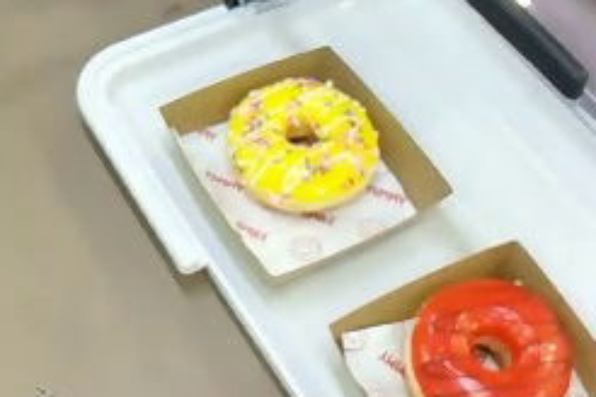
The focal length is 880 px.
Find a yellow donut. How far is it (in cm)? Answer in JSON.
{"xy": [299, 139], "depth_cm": 54.8}
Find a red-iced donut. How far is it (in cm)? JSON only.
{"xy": [488, 374], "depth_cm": 43.9}
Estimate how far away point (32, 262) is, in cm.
50.9
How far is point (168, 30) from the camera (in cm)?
59.2
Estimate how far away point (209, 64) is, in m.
0.587
